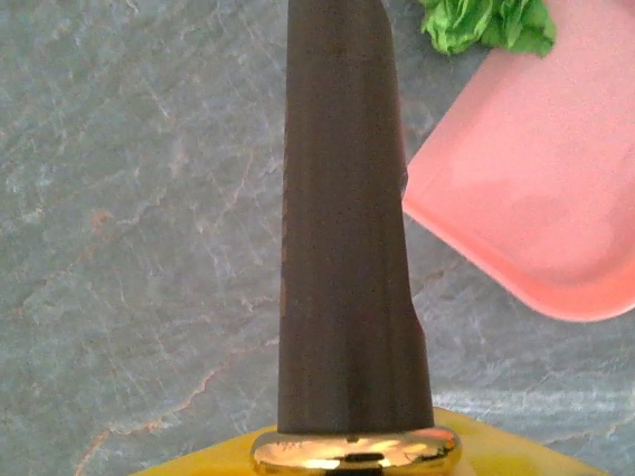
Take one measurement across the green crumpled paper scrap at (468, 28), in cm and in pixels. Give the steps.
Actual size ≈ 6.5 cm
Edge pixels: (420, 28), (555, 28)
Size in the image = 555 - 420 = 135 px
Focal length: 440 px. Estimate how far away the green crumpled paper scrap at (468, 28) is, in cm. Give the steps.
Distance from the camera = focal length · actual size / size in the image = 440 · 6.5 / 135 = 21.2 cm
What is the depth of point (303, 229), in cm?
6.8
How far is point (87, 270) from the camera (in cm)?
30.7
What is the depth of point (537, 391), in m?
0.238
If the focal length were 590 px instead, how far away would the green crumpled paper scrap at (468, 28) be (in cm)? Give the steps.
Distance from the camera = focal length · actual size / size in the image = 590 · 6.5 / 135 = 28.4 cm
